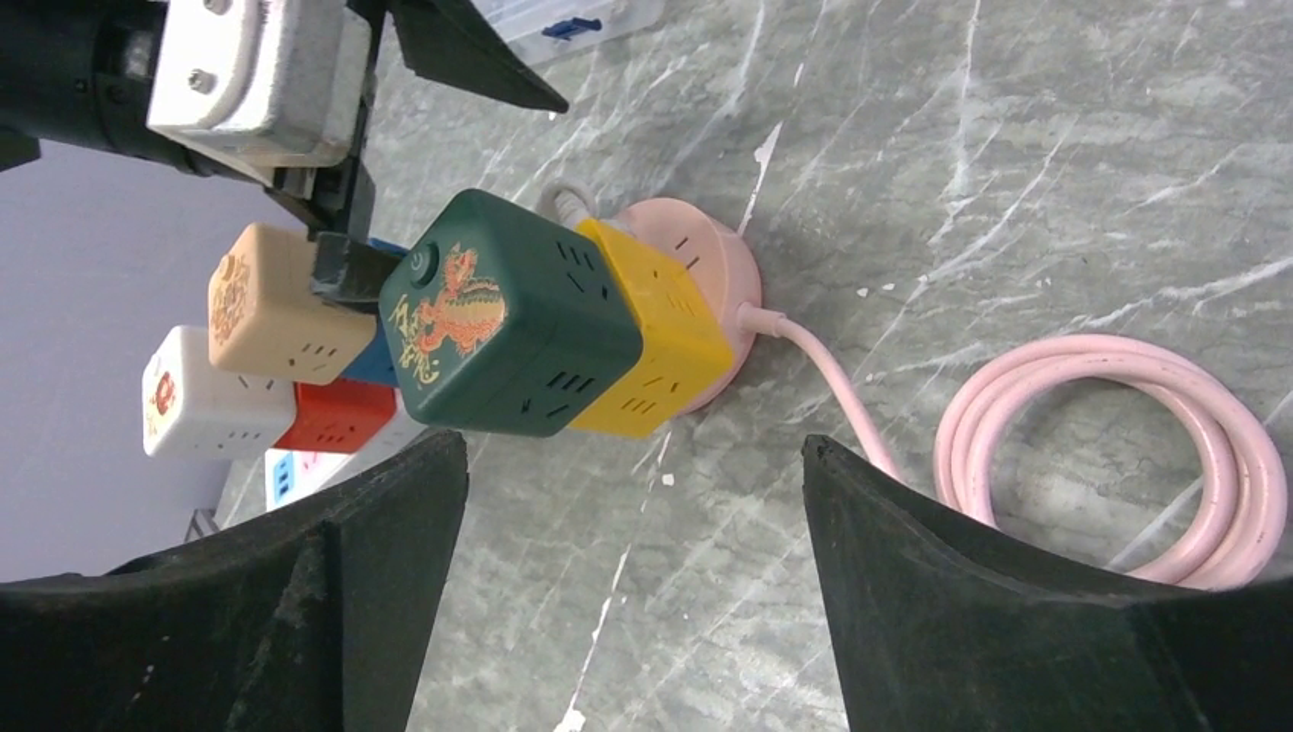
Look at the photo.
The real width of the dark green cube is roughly 0.073 metres.
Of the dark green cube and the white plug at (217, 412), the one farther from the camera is the white plug.
